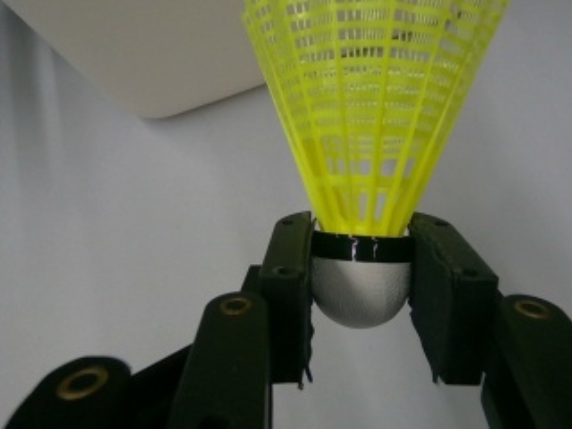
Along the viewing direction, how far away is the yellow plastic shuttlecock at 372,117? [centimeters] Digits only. 6.8
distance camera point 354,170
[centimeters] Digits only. 7.3
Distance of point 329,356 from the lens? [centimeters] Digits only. 17.8
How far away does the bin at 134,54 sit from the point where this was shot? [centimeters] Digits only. 18.6
